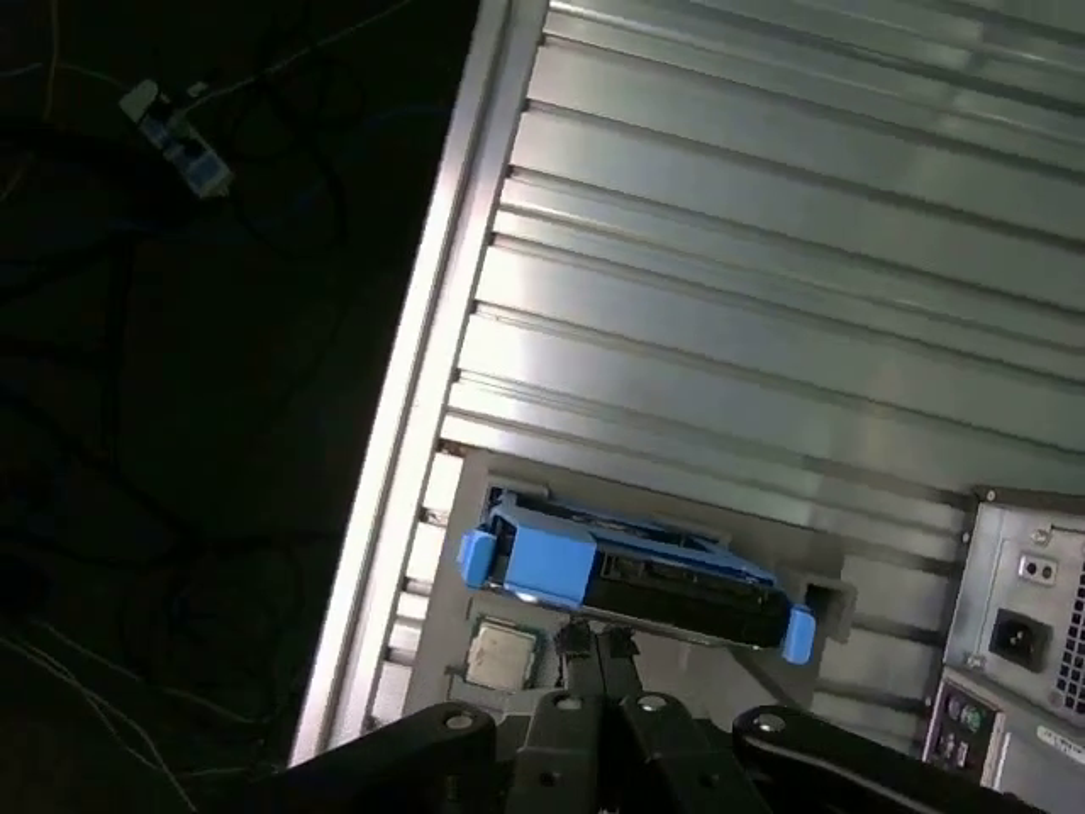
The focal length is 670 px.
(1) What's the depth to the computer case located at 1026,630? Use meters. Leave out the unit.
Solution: 0.326
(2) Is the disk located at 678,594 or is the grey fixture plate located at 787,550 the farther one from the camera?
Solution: grey fixture plate
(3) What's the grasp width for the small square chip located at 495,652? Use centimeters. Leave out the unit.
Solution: 3.4
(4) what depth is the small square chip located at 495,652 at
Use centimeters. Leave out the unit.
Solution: 34.7
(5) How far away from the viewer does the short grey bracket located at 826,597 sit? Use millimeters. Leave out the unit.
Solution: 341
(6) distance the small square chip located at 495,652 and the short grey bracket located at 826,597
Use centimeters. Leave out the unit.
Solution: 17.2
